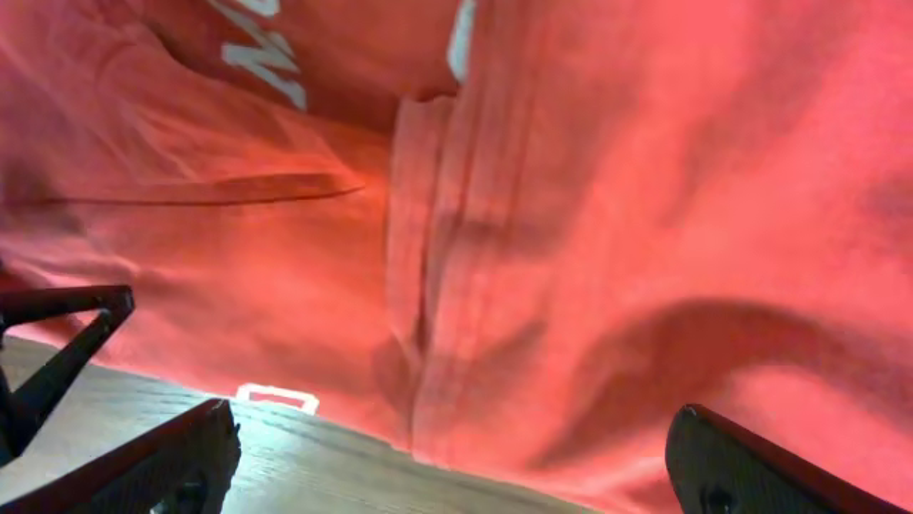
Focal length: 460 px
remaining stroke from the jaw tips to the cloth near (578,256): 0.07 m
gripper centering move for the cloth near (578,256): right by 0.04 m, up by 0.00 m
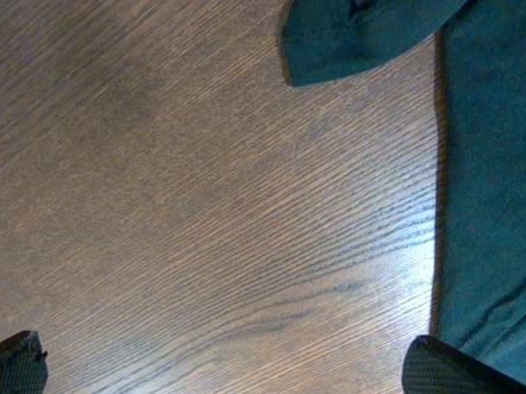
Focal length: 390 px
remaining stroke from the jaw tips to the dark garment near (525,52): 0.12 m
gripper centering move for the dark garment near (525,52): right by 0.14 m, up by 0.06 m
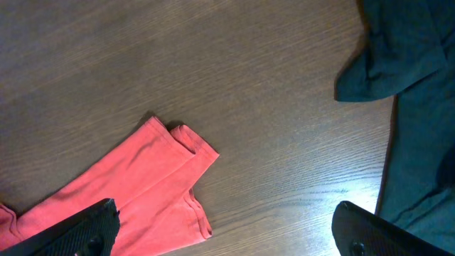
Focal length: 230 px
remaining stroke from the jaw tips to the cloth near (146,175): 0.18 m
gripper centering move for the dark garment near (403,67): right by 0.21 m, up by 0.02 m
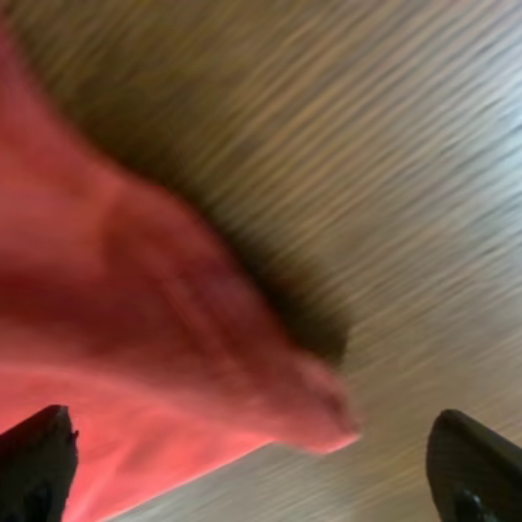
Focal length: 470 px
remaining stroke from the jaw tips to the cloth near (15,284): 0.02 m
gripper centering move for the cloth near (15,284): left by 0.05 m, up by 0.02 m
